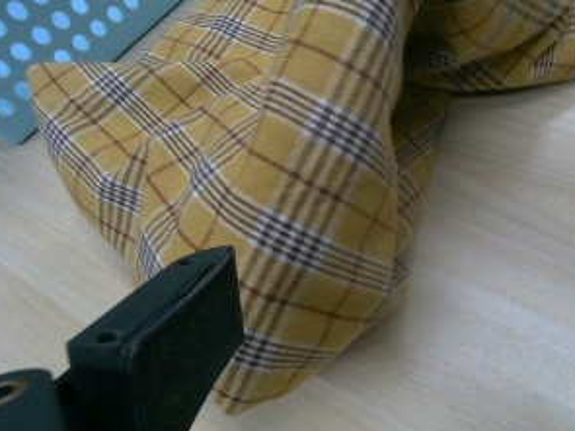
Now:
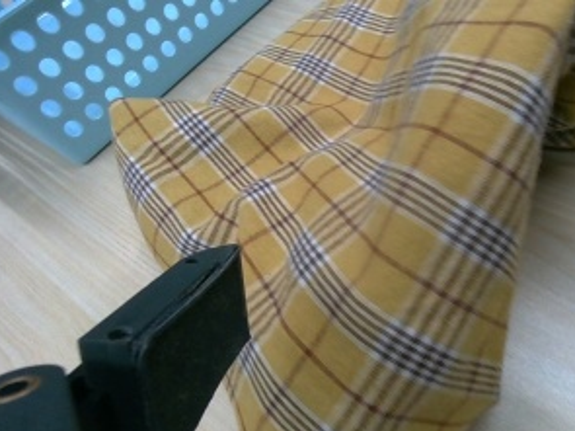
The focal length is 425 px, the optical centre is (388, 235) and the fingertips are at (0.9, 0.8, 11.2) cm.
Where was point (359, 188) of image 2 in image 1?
[252, 115]
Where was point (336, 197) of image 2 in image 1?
[232, 125]
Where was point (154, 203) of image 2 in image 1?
[73, 154]
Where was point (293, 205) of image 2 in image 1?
[199, 141]
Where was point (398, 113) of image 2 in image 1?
[283, 44]
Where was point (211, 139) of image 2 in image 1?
[127, 94]
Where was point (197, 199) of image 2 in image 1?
[114, 148]
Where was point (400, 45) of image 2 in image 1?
out of view
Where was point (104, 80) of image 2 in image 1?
[31, 59]
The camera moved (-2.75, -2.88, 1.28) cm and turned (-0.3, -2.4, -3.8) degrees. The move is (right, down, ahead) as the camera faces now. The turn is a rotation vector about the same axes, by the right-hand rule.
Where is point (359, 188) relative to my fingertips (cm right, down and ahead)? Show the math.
In image 1: (252, 115)
Lens distortion: small
Without the rotation = (252, 115) rotated by (0.3, 2.4, 3.8) degrees = (279, 106)
Parallax in y = 106 - 188 = -82 px
Pixels from centre = 106 - 235 = -129 px
Depth = (focal length * move down - pixels from centre * move ahead) / parallax = (425 * (-2.88) - (-129) * 1.28) / (-82) = (-1224 - (-165.12)) / (-82) = -1058.88 / (-82) = 12.9 cm
Right of the camera = (x - centre x) * depth / focal length = (359 - 388) * 12.9 / 425 = -0.9 cm
Down from the camera = (y - centre y) * depth / focal length = (188 - 235) * 12.9 / 425 = -1.4 cm
Offset = (right, down, depth) - fingertips = (-0.9, -1.4, 12.9) - (0.9, 0.8, 11.2) = (-1.8, -2.2, 1.7) cm
Between the fingers? no
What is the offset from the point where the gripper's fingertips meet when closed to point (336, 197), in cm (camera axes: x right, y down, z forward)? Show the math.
In image 1: (232, 125)
Lens distortion: small
Without the rotation = (232, 125) rotated by (0.3, 2.4, 3.8) degrees = (259, 115)
Parallax in y = 115 - 197 = -82 px
Pixels from centre = 115 - 235 = -120 px
Depth = (focal length * move down - pixels from centre * move ahead) / parallax = (425 * (-2.88) - (-120) * 1.28) / (-82) = (-1224 - (-153.6)) / (-82) = -1070.4 / (-82) = 13.1 cm
Right of the camera = (x - centre x) * depth / focal length = (336 - 388) * 13.1 / 425 = -1.6 cm
Down from the camera = (y - centre y) * depth / focal length = (197 - 235) * 13.1 / 425 = -1.2 cm
Offset = (right, down, depth) - fingertips = (-1.6, -1.2, 13.1) - (0.9, 0.8, 11.2) = (-2.5, -2.0, 1.9) cm
Between the fingers? no
